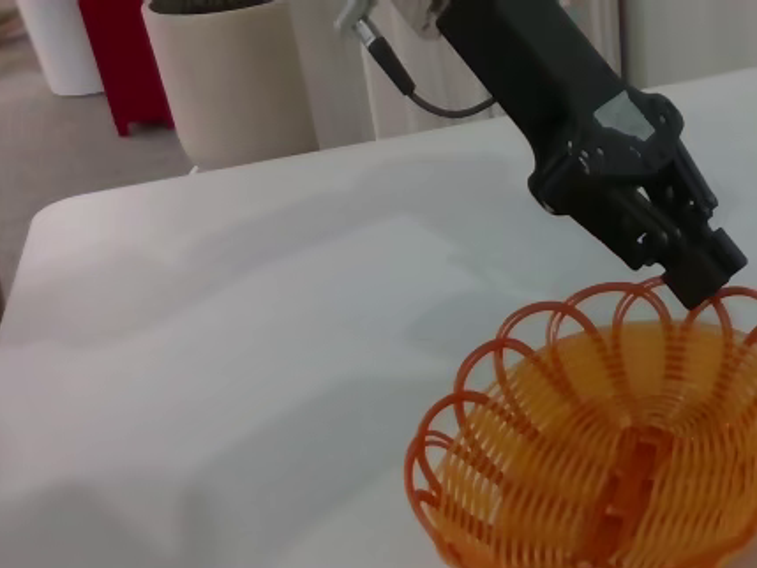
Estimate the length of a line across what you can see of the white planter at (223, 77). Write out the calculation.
Actual size ≈ 22.8 cm
Edge pixels: (167, 90), (298, 61)
Apparent size = √((298 - 167)² + (90 - 61)²) = 134 px
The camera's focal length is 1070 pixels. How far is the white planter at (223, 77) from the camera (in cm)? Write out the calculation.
Depth = focal length × actual size / apparent size = 1070 × 22.8 / 134 = 182.1 cm
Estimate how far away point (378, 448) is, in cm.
46.2
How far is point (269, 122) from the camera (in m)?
1.87
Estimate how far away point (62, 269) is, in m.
0.66
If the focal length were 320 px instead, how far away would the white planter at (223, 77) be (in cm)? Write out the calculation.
Depth = focal length × actual size / apparent size = 320 × 22.8 / 134 = 54.4 cm
